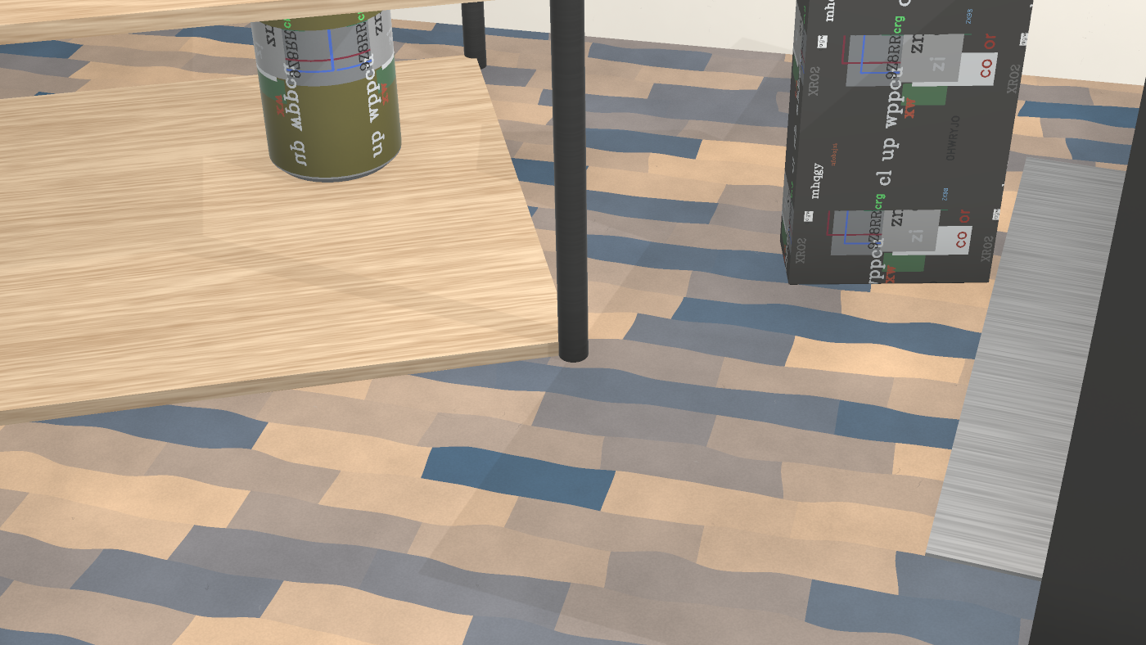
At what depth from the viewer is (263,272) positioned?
27.52 inches

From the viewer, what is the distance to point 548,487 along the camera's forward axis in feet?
1.921

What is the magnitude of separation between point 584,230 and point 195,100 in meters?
0.317

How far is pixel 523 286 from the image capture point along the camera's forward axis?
68.7 cm

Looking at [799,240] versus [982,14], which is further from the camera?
[799,240]

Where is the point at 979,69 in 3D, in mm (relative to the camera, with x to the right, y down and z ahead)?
(165, -102, 638)

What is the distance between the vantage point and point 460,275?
2.280 feet

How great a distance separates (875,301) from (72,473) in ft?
1.116

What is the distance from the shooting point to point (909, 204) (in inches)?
26.50

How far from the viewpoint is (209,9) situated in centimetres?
54.5

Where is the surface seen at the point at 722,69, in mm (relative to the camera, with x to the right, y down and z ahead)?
(84, -142, 882)

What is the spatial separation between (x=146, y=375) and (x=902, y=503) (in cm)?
30.3

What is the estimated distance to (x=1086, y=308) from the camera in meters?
0.676

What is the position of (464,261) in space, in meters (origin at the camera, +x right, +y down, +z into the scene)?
(-0.049, -0.027, 0.704)

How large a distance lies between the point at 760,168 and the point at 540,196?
11.3 centimetres

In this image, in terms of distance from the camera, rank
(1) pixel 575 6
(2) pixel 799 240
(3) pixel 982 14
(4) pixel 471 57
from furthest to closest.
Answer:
(4) pixel 471 57 → (2) pixel 799 240 → (3) pixel 982 14 → (1) pixel 575 6

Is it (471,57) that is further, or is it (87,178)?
(471,57)

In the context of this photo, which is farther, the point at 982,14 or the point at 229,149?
the point at 229,149

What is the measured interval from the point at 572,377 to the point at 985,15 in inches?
8.63

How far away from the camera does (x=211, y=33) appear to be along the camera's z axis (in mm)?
934

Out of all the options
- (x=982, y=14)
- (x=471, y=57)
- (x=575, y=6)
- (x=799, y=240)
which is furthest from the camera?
(x=471, y=57)

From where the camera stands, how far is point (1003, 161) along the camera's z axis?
2.170ft

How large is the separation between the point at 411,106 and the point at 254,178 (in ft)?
0.341
